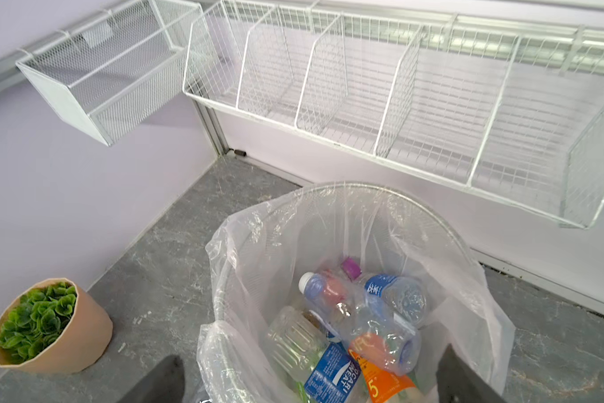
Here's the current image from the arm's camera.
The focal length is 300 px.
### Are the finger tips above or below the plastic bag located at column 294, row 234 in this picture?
Below.

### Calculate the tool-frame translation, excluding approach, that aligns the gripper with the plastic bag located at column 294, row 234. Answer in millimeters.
Left 16 mm, down 125 mm.

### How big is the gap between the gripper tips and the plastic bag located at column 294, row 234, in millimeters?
299 mm.

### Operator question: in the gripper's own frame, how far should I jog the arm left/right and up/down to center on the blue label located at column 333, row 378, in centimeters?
Right 3.0 cm, down 24.2 cm.

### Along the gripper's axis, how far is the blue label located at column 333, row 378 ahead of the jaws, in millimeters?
162 mm.

